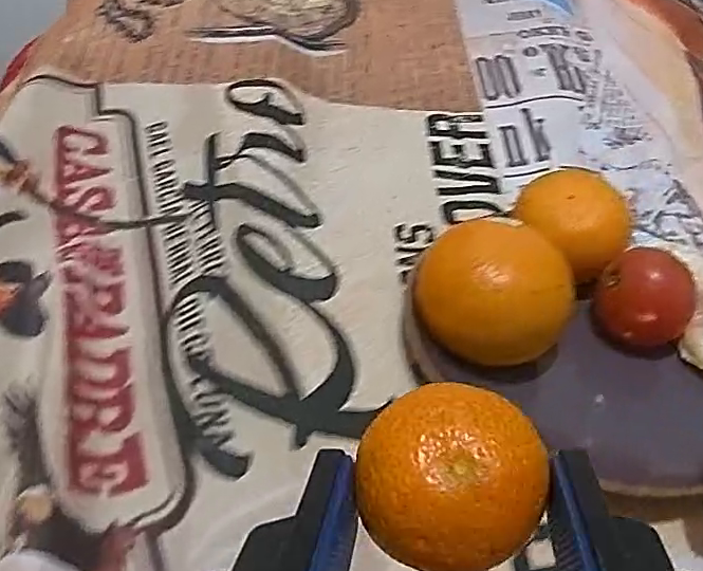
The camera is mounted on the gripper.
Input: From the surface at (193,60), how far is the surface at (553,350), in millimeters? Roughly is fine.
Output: About 321mm.
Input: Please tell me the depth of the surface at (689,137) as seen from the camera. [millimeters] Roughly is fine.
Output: About 419mm.
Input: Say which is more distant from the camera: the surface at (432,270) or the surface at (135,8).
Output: The surface at (135,8).
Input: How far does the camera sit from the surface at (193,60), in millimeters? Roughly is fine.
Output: About 441mm.
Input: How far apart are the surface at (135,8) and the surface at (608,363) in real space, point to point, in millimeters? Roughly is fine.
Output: About 425mm.
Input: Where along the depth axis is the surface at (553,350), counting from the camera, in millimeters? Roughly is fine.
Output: About 294mm.
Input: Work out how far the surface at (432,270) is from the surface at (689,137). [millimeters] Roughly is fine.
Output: About 279mm.
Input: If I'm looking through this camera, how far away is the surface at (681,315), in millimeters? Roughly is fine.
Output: About 278mm.
